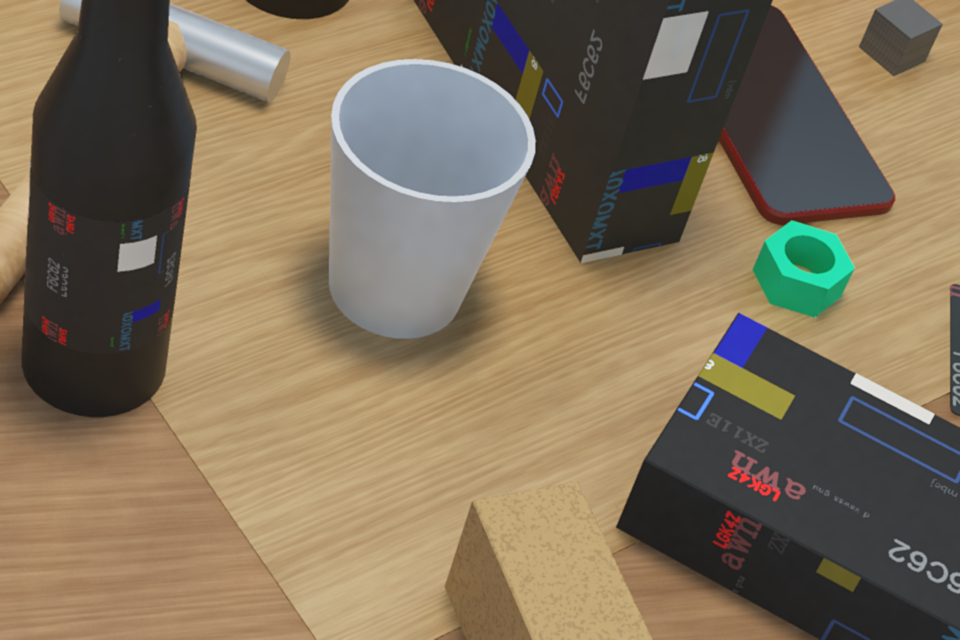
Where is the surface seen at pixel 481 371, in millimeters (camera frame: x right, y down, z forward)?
(1, 23, 884)

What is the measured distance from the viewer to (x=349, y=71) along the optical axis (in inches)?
39.36

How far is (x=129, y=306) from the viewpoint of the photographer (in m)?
0.78

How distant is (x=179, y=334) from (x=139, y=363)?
0.06 m

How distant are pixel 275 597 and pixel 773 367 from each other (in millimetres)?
233

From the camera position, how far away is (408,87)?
2.847 feet

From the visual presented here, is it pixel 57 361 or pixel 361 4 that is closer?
pixel 57 361

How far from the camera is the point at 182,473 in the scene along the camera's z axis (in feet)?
2.68

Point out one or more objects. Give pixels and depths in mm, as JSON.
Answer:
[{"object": "cube", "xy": [900, 35], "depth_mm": 1070}, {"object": "phone", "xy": [798, 138], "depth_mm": 1021}]

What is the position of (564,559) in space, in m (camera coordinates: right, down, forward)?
(0.031, 0.089, 0.749)

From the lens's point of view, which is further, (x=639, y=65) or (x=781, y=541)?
(x=639, y=65)

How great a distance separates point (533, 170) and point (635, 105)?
0.11m

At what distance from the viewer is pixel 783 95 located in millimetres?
1042

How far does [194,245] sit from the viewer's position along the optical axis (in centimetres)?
90.0

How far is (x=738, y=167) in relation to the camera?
1001 mm

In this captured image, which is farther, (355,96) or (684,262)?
(684,262)

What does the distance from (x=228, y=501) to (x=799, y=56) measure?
42.9 centimetres

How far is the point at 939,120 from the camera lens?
1.07m
